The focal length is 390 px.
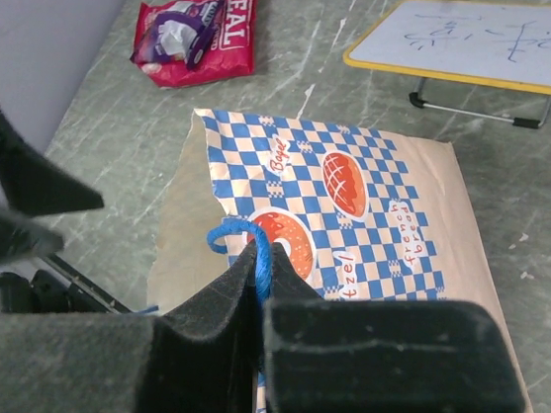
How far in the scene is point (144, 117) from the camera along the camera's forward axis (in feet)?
2.296

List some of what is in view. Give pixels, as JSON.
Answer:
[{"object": "blue cord handle", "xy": [262, 258]}]

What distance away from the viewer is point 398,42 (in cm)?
41.8

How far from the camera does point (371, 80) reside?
539mm

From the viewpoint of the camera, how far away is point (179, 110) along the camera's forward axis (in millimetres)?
669

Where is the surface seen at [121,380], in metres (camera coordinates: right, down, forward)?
(-0.013, 0.015, 0.033)

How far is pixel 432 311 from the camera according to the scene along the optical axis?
3.9cm

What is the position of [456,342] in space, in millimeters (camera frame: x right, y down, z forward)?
(17, 13, 37)

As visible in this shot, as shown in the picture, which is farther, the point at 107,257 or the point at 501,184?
the point at 107,257

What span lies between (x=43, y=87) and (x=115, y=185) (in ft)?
0.924

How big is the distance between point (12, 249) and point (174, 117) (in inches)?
18.09

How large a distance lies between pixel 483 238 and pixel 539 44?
0.681ft

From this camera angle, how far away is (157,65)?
65.2 cm

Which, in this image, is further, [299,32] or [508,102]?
[299,32]

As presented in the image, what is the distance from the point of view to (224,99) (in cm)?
63.7

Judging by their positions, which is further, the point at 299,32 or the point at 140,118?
the point at 140,118

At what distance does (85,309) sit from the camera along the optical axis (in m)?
0.631

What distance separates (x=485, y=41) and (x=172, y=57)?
1.498 ft
